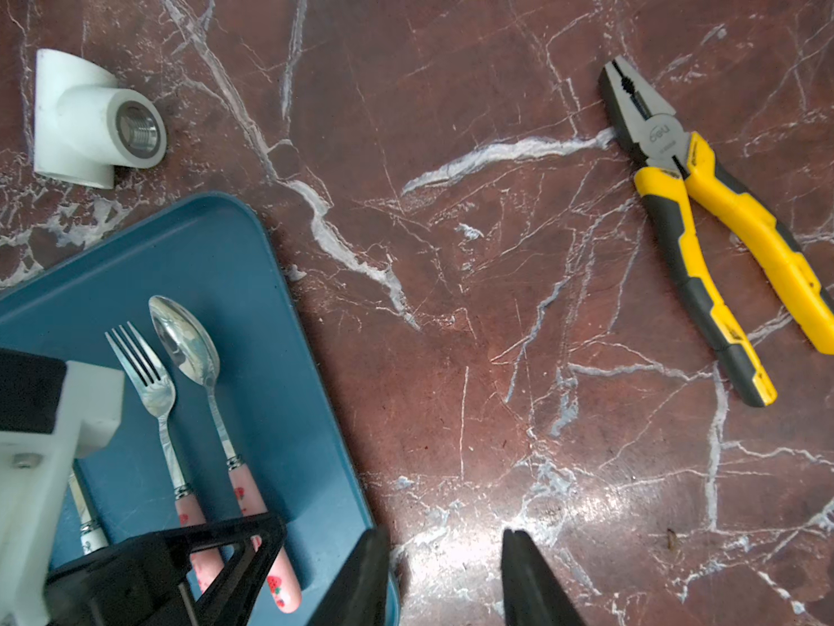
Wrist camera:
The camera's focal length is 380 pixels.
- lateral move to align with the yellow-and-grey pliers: Right by 117 millimetres
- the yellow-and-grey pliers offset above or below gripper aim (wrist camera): Up by 71 millimetres
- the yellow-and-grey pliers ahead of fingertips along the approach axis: 140 millimetres
